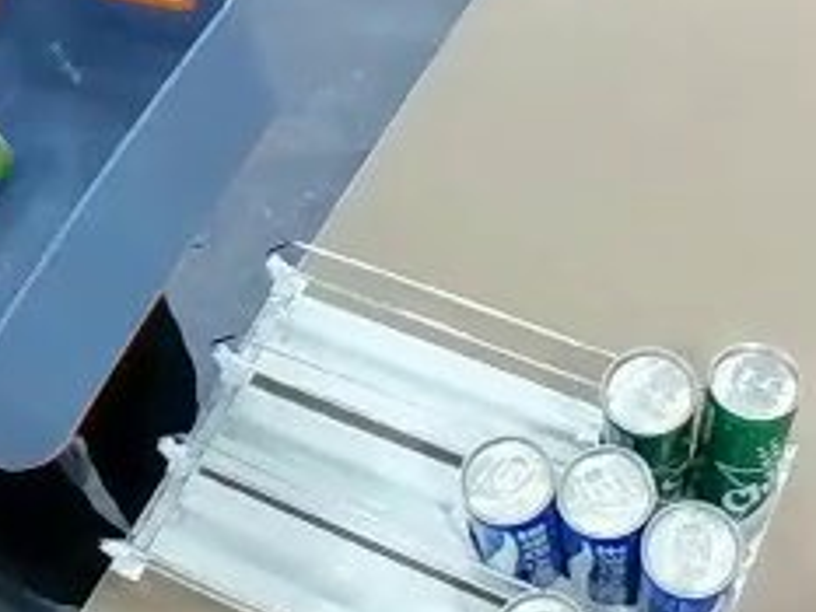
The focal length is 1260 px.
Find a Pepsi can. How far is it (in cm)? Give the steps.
Pixel: (502, 473)
Endpoints: (468, 516), (555, 509)
Size in the image = sqrt((555 - 468)^2 + (516 - 509)^2) = 87 px
Physical size: about 4.6 cm
Depth = focal length * physical size / size in the image = 1260 * 4.6 / 87 = 66.6 cm
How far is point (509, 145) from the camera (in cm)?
91.9
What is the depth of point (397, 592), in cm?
78.6
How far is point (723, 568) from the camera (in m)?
0.625
